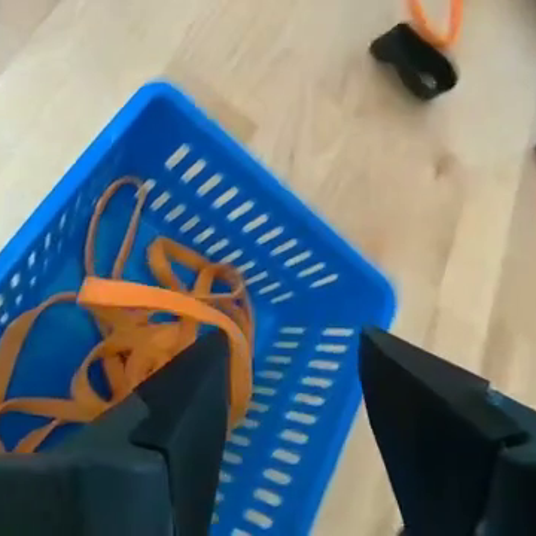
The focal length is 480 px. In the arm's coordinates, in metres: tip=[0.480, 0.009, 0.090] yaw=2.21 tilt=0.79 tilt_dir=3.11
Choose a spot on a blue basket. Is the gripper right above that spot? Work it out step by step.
Blue basket: pixel (221, 206)
Spot straight below the gripper: (148, 370)
Gap right in the picture ≈ 0.009 m
Gap up in the picture ≈ 0.056 m
Picture right, in the arm's axes = (cos(yaw), sin(yaw)) = (cos(2.21), sin(2.21)) = (-0.597, 0.803)
Picture up, in the arm's axes = (-sin(yaw), cos(yaw)) = (-0.803, -0.597)
Move = gap right * picture right + gap up * picture up = 0.009 * (-0.597, 0.803) + 0.056 * (-0.803, -0.597) = (-0.050, -0.026) m
Target = tip + move = (0.480, 0.009) + (-0.050, -0.026) = (0.430, -0.017) m
Length of the move = sqrt((-0.050)^2 + (-0.026)^2) = 0.056 m
Lined up (within 0.02 m)? 0.056 >= 0.02, so no
